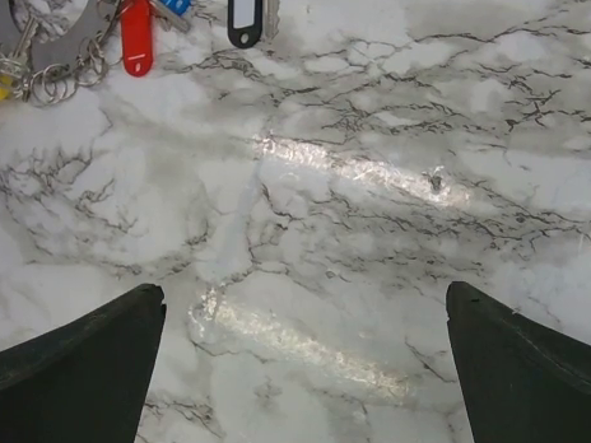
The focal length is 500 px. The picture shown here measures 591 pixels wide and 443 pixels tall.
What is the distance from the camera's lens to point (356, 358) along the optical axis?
24.8cm

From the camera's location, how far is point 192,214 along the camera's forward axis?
0.294m

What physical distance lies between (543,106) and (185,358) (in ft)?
0.753

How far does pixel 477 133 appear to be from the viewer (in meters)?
0.230

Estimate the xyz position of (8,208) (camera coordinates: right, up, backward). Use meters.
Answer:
(-0.202, 0.009, -0.360)

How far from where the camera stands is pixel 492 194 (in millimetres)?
226

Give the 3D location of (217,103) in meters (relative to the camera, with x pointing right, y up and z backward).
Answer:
(-0.045, 0.068, -0.292)

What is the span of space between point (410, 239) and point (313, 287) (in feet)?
0.184

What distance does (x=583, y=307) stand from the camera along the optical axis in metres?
0.207

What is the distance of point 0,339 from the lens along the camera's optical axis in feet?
1.165

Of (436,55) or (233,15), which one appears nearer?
(436,55)

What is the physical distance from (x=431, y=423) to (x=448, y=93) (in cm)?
15.7

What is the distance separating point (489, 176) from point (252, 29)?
0.501ft

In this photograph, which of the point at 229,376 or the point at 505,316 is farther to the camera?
the point at 229,376

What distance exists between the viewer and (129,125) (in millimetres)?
319

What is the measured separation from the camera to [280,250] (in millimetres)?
269

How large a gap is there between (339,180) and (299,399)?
0.115 meters

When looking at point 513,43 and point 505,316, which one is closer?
point 505,316

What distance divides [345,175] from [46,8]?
0.256m

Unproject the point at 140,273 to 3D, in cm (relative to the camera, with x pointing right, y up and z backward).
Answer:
(-9.3, -3.1, -30.7)

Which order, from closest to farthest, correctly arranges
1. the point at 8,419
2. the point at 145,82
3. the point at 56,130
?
the point at 8,419 → the point at 145,82 → the point at 56,130

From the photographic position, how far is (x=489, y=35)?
0.757ft

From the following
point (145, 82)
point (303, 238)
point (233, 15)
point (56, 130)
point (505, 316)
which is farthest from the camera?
point (56, 130)
